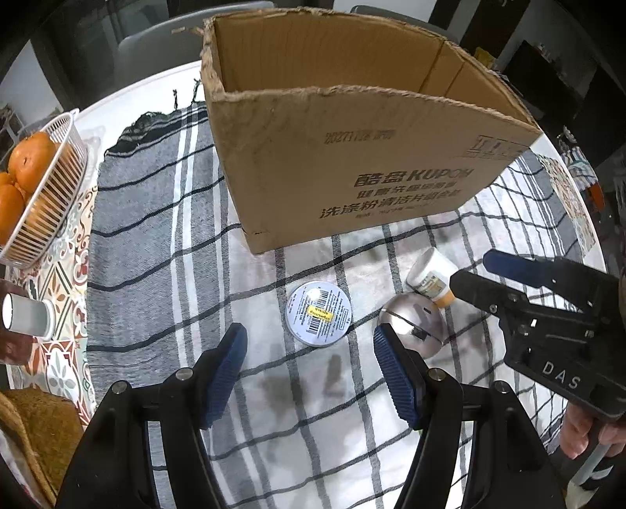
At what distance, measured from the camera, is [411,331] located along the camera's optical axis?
167 mm

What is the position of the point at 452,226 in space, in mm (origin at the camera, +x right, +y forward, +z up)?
(159, 233, 45)

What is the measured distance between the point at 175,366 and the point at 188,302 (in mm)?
57

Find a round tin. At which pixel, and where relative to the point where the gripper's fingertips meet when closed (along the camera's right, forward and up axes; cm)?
[319, 313], offset (0.7, 4.4, 0.0)

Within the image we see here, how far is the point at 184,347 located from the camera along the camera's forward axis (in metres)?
0.172

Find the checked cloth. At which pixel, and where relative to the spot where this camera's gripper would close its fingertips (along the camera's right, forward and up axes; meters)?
[313, 431], offset (0.003, 0.032, -0.099)

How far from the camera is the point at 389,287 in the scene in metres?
0.205

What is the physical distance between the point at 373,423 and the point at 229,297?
15.9 cm

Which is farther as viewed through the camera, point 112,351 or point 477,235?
point 477,235

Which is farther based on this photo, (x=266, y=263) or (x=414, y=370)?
(x=266, y=263)

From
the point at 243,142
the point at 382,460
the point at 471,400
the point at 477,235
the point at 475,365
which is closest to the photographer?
the point at 471,400

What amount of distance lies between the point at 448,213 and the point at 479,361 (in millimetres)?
167

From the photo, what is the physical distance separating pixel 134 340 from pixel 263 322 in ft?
0.405

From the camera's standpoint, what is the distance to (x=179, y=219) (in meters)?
0.202

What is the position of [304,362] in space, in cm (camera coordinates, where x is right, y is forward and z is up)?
(-0.4, 17.9, -7.5)

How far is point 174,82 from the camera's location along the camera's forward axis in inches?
11.01

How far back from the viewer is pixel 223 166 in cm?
9.2

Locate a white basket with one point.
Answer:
(74, 164)

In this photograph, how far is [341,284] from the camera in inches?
7.92

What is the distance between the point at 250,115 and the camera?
0.067 m
